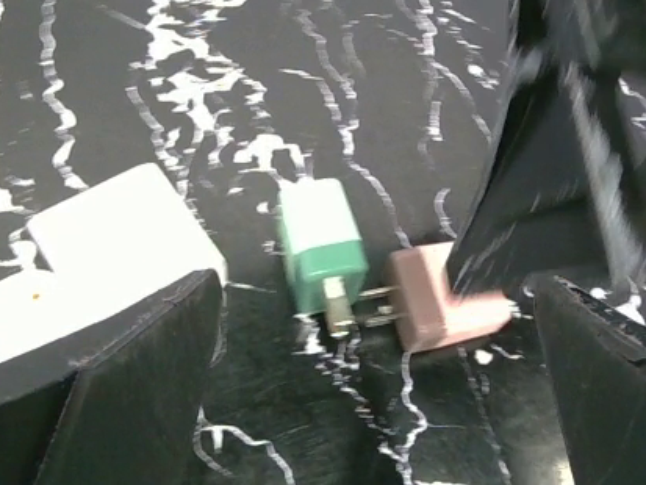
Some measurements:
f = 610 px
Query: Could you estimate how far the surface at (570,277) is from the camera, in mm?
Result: 165mm
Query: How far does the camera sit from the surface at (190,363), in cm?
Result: 13.6cm
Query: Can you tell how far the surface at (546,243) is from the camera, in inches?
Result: 6.7in
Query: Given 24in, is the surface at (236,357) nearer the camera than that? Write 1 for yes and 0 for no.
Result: 1
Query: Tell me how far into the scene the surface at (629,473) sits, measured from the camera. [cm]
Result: 9.5cm
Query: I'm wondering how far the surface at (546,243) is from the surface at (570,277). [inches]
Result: 0.5in
